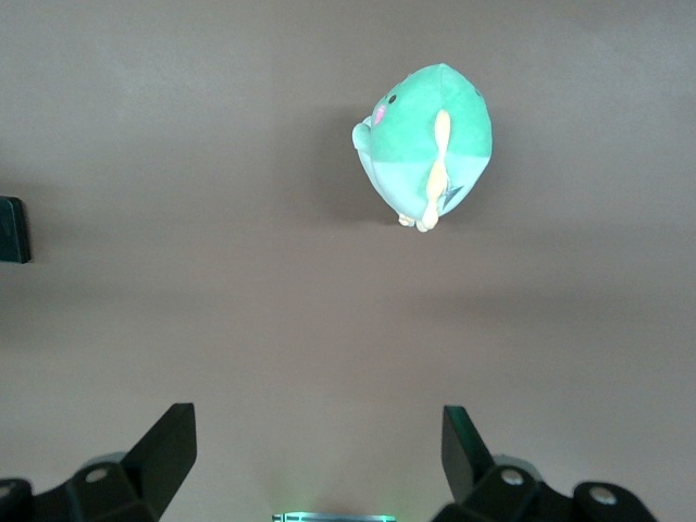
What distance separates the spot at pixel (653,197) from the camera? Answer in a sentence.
In this image, the depth of the spot at pixel (653,197) is roughly 50.6 cm.

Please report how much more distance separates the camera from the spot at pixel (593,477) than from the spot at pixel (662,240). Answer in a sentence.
The additional distance from the camera to the spot at pixel (593,477), beyond the spot at pixel (662,240), is 10.5 cm.

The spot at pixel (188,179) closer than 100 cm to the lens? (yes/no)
yes

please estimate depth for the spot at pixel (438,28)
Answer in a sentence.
Relative to the camera, the spot at pixel (438,28) sits at a depth of 46.0 cm.

